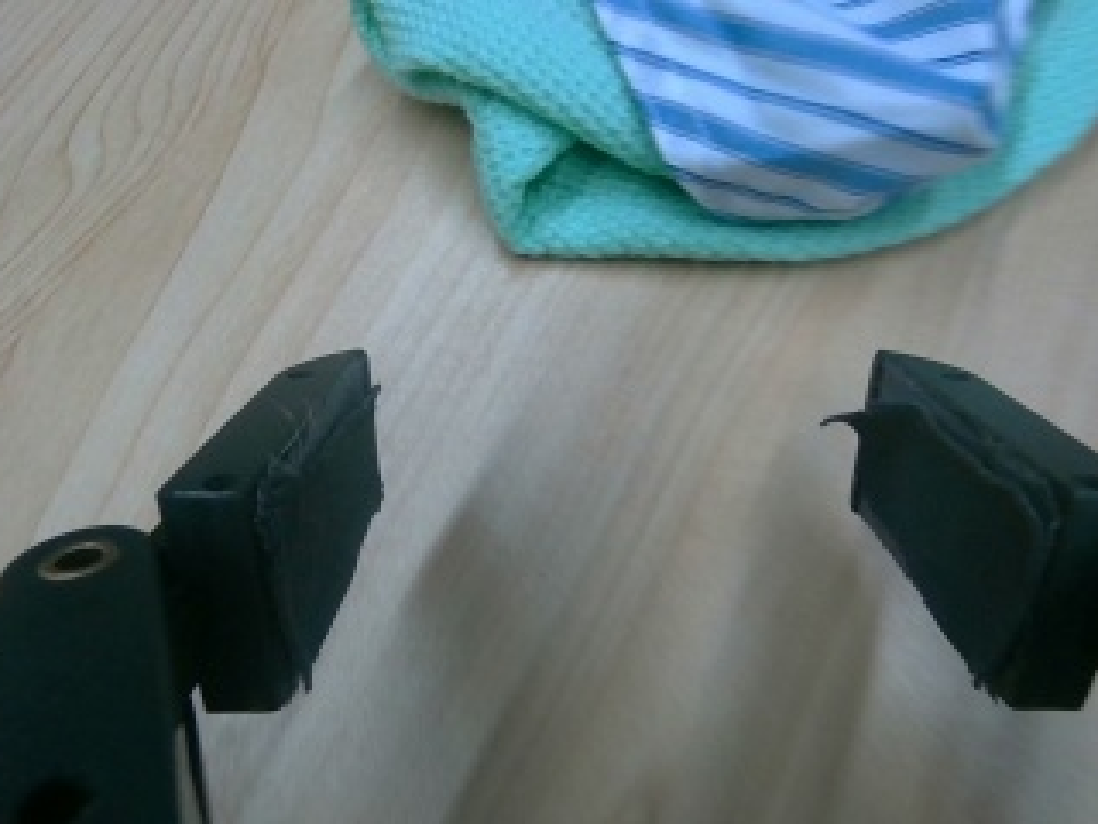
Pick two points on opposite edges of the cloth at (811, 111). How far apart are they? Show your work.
Real span ≈ 5.7 cm
Endpoints: (643, 111), (1007, 111)
Apparent span = 1007 - 643 = 364 px
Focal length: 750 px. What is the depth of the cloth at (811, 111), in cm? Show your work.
Depth = focal length * real span / apparent span = 750 * 5.7 / 364 = 11.7 cm
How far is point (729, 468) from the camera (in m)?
0.119
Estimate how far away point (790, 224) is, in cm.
13.2
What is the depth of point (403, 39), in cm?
13.3
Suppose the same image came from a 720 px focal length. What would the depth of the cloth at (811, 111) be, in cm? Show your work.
Depth = focal length * real span / apparent span = 720 * 5.7 / 364 = 11.3 cm
